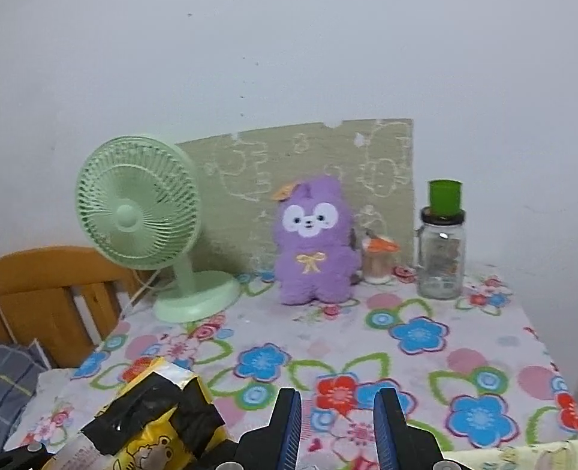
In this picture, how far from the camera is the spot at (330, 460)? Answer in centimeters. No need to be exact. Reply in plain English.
From the lens, the spot at (330, 460) is about 30 centimeters away.
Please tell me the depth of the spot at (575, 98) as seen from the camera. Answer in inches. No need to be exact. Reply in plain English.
Looking through the camera, the spot at (575, 98) is about 20 inches away.
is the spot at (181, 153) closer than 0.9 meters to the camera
yes
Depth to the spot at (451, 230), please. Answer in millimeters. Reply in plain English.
The spot at (451, 230) lies at roughly 512 millimeters from the camera.
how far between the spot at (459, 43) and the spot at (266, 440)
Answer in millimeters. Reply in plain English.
The straight-line distance between the spot at (459, 43) and the spot at (266, 440) is 676 millimeters.
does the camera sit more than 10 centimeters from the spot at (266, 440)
no
